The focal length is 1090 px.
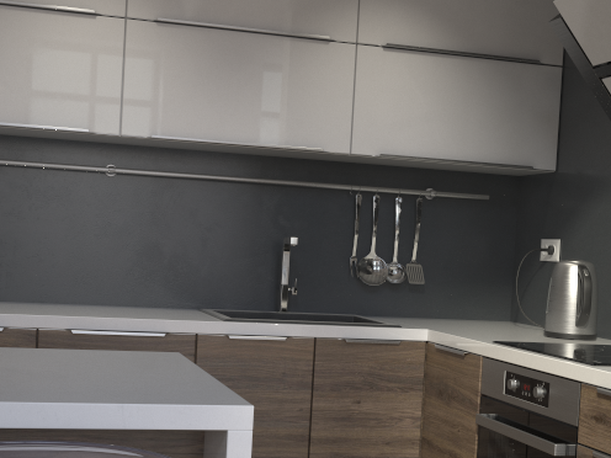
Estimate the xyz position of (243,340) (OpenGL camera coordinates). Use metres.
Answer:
(-0.20, -0.37, -3.57)

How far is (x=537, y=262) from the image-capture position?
4.28m

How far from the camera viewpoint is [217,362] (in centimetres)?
355

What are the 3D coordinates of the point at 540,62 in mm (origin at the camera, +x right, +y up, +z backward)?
(885, 627, -4146)

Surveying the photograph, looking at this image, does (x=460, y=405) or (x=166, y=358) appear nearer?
(x=166, y=358)

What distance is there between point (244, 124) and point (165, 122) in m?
0.28

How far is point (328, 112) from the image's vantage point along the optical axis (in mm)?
3940

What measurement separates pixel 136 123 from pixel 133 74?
0.17 m

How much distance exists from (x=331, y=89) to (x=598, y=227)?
106 cm

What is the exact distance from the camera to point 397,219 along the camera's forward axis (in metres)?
4.30

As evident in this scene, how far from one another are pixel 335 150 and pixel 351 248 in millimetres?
504

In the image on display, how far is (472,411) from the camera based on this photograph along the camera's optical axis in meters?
3.34

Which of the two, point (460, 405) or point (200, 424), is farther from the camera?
point (460, 405)

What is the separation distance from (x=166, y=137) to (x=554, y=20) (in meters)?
1.34

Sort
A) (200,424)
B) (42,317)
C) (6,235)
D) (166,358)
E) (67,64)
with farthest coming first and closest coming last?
(6,235) → (67,64) → (42,317) → (166,358) → (200,424)

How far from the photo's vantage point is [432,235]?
439 centimetres

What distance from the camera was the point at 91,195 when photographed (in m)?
4.04

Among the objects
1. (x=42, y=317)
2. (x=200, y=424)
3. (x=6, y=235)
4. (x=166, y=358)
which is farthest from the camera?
(x=6, y=235)

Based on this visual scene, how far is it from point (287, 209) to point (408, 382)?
891 millimetres

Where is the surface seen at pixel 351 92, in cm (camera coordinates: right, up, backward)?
(17, 49, -396)

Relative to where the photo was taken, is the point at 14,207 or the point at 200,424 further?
the point at 14,207

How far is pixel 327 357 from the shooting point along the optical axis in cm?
365

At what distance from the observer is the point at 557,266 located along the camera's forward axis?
3.69 metres
